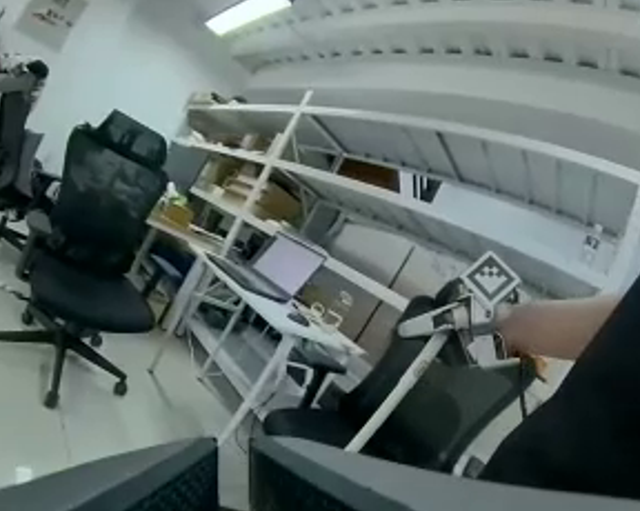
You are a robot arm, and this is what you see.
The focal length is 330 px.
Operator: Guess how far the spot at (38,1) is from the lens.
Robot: 1.97 m
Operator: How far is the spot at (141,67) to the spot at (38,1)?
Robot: 1.23 m
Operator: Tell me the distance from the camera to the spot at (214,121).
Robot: 3.55 m
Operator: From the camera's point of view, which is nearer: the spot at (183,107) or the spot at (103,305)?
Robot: the spot at (103,305)
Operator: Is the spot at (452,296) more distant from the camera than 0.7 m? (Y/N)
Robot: Y
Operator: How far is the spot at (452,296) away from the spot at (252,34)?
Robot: 3.72 m
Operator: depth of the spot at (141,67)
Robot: 2.95 m
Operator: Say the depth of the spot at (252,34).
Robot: 3.52 m
